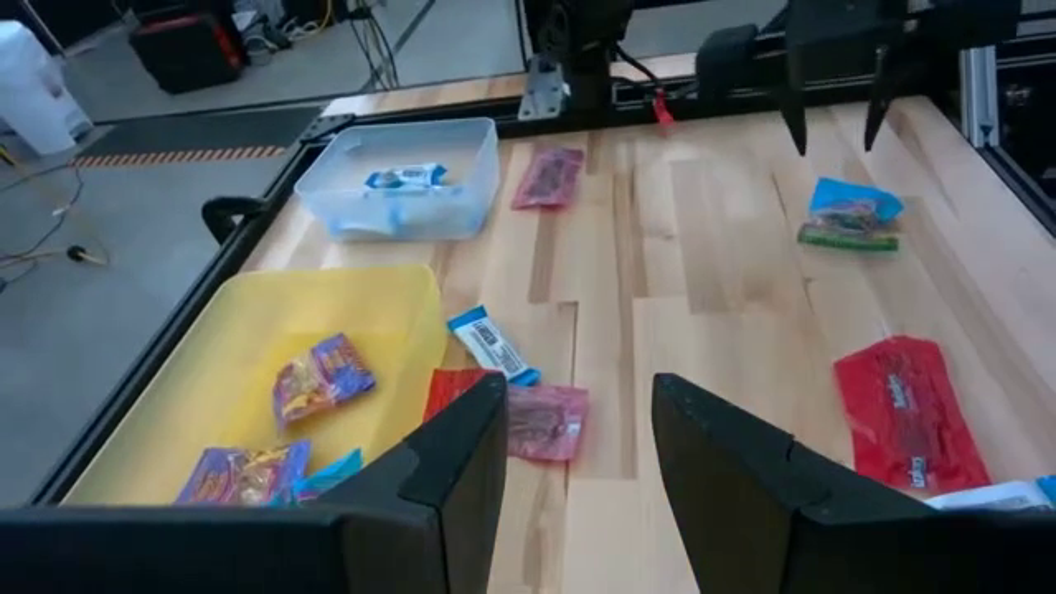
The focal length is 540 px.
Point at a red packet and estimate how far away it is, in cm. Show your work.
Position in the image: (914, 444)
Edges: (853, 444), (957, 404)
Size in pixels = sqrt((957 - 853)**2 + (444 - 404)**2) = 111 px
Physical size ~ 6.8 cm
Depth = focal length * physical size / size in pixels = 540 * 6.8 / 111 = 33.1 cm
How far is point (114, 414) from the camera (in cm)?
41.3
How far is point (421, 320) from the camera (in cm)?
37.5
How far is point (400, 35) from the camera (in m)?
3.536
